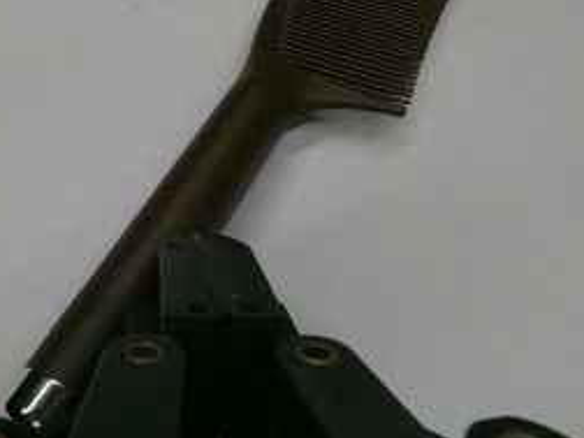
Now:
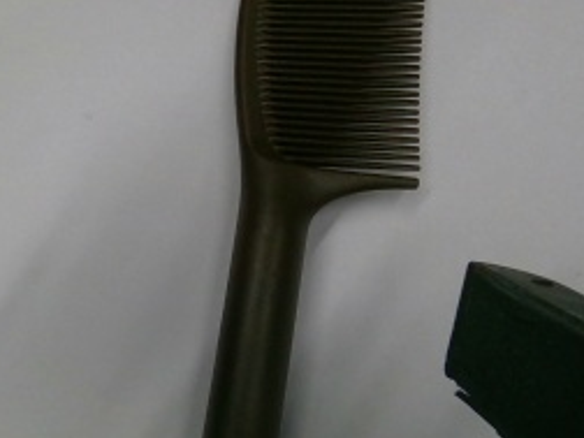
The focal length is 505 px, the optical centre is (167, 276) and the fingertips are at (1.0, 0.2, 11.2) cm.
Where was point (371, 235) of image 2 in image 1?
[344, 162]
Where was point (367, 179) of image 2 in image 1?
[360, 96]
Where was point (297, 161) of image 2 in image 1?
[301, 65]
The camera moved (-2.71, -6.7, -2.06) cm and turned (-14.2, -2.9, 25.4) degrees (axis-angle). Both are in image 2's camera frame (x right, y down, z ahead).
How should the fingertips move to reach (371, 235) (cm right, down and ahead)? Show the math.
Match in image 1: (344, 162)
Lens distortion: small
Without the rotation = (344, 162) rotated by (14.2, 2.9, -25.4) degrees = (289, -63)
Parallax in y = -63 - 235 = -298 px
Pixels from centre = -63 - 276 = -339 px
Depth = (focal length * move down - pixels from centre * move ahead) / parallax = (505 * (-6.7) - (-339) * (-2.06)) / (-298) = (-3383.5 - 698.34) / (-298) = -4081.84 / (-298) = 13.7 cm
Right of the camera = (x - centre x) * depth / focal length = (371 - 167) * 13.7 / 505 = 5.5 cm
Down from the camera = (y - centre y) * depth / focal length = (235 - 276) * 13.7 / 505 = -1.1 cm
From the fingertips = (right, down, depth) - fingertips = (5.5, -1.1, 13.7) - (1.0, 0.2, 11.2) = (4.5, -1.3, 2.5) cm
If I closed now, would that point be between the fingertips? no
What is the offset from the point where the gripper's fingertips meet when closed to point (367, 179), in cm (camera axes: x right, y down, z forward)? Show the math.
Match in image 1: (360, 96)
Lens distortion: small
Without the rotation = (360, 96) rotated by (14.2, 2.9, -25.4) degrees = (278, -152)
Parallax in y = -152 - 179 = -331 px
Pixels from centre = -152 - 276 = -428 px
Depth = (focal length * move down - pixels from centre * move ahead) / parallax = (505 * (-6.7) - (-428) * (-2.06)) / (-331) = (-3383.5 - 881.68) / (-331) = -4265.18 / (-331) = 12.9 cm
Right of the camera = (x - centre x) * depth / focal length = (367 - 167) * 12.9 / 505 = 5.1 cm
Down from the camera = (y - centre y) * depth / focal length = (179 - 276) * 12.9 / 505 = -2.5 cm
From the fingertips = (right, down, depth) - fingertips = (5.1, -2.5, 12.9) - (1.0, 0.2, 11.2) = (4.1, -2.7, 1.7) cm
If I closed now, would that point be between the fingertips? no
